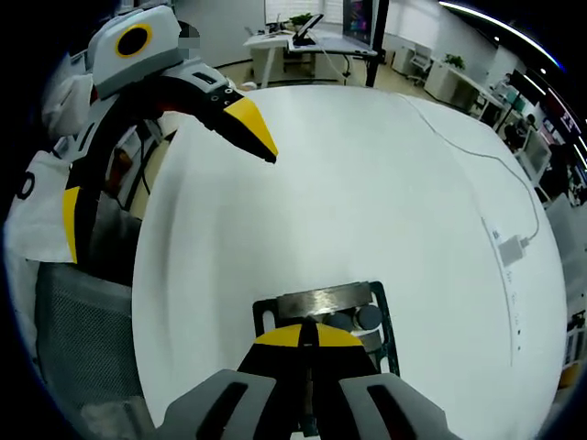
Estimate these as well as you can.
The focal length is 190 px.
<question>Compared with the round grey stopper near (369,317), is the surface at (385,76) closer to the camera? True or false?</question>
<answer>False.</answer>
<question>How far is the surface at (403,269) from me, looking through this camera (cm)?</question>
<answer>Close to 20.4 cm.</answer>
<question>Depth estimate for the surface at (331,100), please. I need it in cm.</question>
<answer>36.4 cm or so.</answer>
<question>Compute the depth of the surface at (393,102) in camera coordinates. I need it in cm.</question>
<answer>I'd estimate 38.9 cm.</answer>
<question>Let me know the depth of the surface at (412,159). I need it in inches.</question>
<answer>Looks like 11.3 in.</answer>
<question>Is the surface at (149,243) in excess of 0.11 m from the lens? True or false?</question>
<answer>True.</answer>
